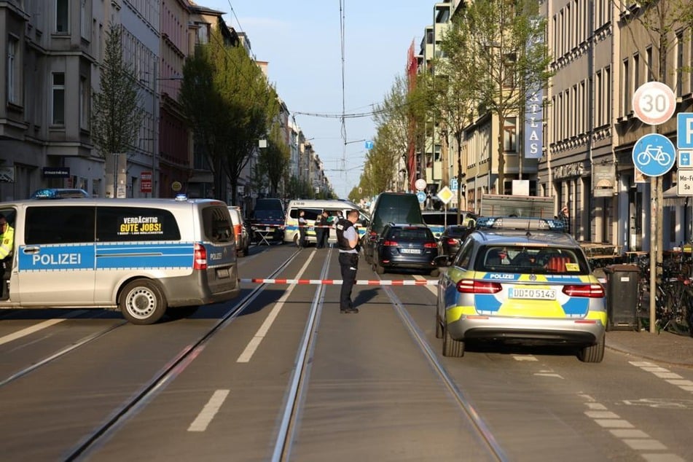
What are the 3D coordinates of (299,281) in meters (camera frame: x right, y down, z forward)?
(-0.87, 0.95, 20.73)

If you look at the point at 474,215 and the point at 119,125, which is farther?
the point at 474,215

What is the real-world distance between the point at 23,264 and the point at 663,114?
9.48 metres

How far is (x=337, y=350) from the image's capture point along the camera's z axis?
1355cm

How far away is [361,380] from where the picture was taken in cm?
1088

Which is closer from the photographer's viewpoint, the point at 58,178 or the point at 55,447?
the point at 55,447

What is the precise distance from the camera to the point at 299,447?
25.1 ft

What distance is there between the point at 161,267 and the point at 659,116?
7.48m

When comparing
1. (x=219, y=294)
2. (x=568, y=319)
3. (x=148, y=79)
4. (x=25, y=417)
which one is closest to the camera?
(x=25, y=417)

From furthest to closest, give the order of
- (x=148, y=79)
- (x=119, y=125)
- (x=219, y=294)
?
1. (x=148, y=79)
2. (x=119, y=125)
3. (x=219, y=294)

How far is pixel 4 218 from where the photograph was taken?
16.5 meters

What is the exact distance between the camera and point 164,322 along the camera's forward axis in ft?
55.3

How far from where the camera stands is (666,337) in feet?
50.8

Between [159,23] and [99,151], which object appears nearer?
[99,151]

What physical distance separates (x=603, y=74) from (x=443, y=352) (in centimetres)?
3191

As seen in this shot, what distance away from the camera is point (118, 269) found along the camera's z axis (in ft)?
53.2

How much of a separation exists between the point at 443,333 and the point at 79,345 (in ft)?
15.0

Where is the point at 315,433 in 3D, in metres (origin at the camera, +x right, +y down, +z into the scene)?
(-0.23, 1.50, 8.15)

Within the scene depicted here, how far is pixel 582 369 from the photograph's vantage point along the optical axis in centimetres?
1222

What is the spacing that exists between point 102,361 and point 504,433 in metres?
5.58

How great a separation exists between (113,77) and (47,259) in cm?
2389

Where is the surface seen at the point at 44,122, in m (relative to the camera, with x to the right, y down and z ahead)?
(-11.30, -4.05, 41.41)

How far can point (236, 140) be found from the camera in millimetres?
69500
